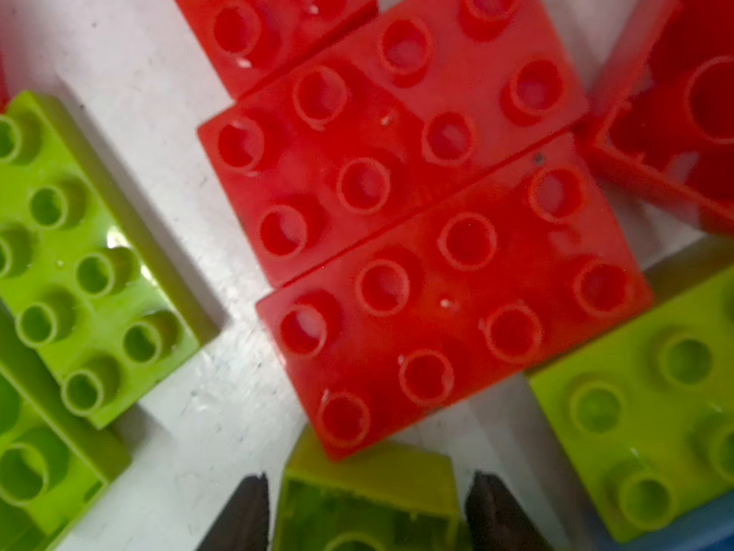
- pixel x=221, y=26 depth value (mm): 82
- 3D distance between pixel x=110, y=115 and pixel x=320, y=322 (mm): 68
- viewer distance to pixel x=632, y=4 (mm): 93
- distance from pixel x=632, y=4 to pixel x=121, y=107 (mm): 109
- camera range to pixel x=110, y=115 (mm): 108
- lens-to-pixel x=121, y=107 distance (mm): 108
